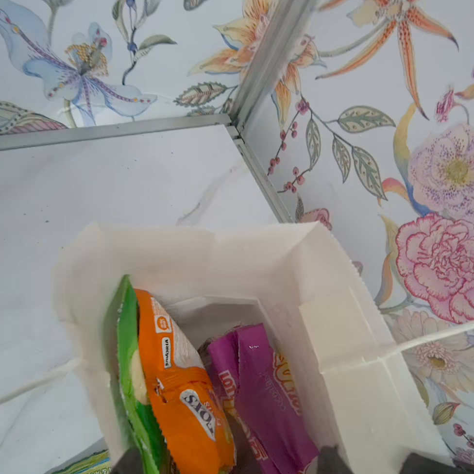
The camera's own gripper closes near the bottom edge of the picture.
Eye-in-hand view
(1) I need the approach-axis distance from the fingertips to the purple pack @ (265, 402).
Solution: 15.0 centimetres
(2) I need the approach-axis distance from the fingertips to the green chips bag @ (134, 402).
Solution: 8.2 centimetres
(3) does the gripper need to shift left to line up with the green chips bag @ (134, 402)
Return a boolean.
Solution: True
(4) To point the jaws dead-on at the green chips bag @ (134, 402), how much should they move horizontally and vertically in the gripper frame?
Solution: Left by 5.9 centimetres and down by 6.0 centimetres
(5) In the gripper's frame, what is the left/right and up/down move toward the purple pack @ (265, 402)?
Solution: Right by 2.9 centimetres and down by 13.0 centimetres
